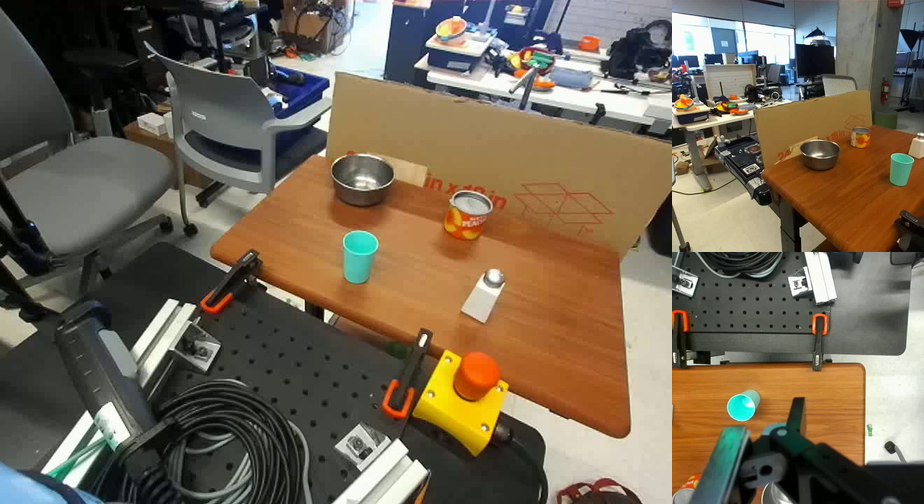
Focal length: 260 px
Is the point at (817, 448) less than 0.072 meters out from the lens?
No
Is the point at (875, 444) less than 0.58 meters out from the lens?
No
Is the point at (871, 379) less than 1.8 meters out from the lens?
Yes
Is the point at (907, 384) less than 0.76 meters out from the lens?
No
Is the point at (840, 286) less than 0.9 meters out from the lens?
Yes
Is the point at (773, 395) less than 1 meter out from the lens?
Yes
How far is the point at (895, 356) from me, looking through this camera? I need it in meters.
1.23 meters
